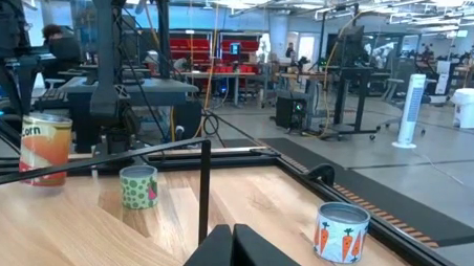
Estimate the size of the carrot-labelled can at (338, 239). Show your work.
True size ≈ 7.8 cm
Edges: (334, 261), (346, 203)
Size in the image = √((346 − 334)² + (261 − 203)²) = 59 px
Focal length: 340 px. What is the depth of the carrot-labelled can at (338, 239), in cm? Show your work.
Distance = focal length × true size / size in the image = 340 × 7.8 / 59 = 44.9 cm
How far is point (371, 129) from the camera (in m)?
4.603
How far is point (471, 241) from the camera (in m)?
2.159
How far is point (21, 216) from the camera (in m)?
0.437
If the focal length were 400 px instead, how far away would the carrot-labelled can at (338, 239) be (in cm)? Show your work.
Distance = focal length × true size / size in the image = 400 × 7.8 / 59 = 52.9 cm
